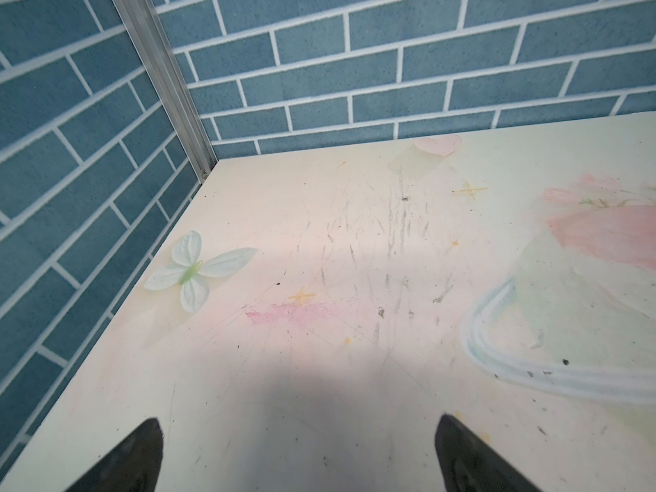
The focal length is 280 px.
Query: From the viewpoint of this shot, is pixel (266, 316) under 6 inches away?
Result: No.
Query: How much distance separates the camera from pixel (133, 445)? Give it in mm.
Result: 68
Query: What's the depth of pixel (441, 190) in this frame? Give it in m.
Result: 0.308
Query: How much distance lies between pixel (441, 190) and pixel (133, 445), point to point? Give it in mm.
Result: 313
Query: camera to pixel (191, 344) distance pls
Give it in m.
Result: 0.213
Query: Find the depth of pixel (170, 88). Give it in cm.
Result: 39.3
